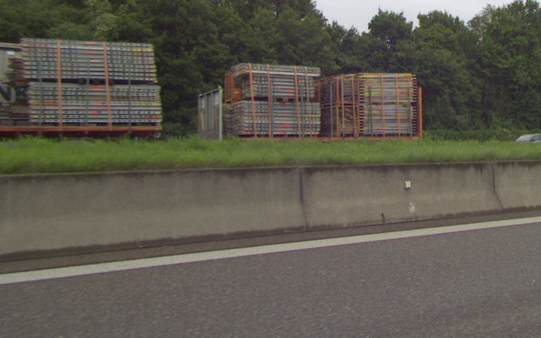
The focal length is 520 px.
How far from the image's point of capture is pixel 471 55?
5136 cm

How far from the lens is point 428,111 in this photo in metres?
18.0

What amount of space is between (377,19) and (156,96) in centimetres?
3789

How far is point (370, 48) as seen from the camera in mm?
50971

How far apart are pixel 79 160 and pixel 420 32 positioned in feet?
156

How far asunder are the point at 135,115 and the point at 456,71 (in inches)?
1476

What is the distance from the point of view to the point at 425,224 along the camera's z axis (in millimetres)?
6965

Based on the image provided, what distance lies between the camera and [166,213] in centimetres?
640

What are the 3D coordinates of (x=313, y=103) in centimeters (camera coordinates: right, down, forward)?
(139, -199, 1643)

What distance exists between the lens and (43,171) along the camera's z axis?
599cm

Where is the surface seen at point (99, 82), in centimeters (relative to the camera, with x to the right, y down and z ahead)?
(-465, -233, 1530)

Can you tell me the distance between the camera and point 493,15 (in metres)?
51.2

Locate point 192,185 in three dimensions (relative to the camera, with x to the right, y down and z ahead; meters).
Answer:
(-0.91, 0.18, 6.58)

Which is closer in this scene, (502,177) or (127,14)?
(502,177)

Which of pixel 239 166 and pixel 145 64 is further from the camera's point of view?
pixel 145 64

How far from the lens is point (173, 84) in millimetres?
15223

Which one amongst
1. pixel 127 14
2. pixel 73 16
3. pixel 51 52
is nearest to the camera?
pixel 51 52

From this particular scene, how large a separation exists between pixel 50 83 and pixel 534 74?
4757 cm

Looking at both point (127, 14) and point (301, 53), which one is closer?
point (127, 14)

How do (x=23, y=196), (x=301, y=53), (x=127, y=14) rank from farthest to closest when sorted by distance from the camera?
(x=301, y=53), (x=127, y=14), (x=23, y=196)

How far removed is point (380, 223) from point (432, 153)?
160 cm

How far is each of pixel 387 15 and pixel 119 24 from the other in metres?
25.8

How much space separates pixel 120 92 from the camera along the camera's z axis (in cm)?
1440
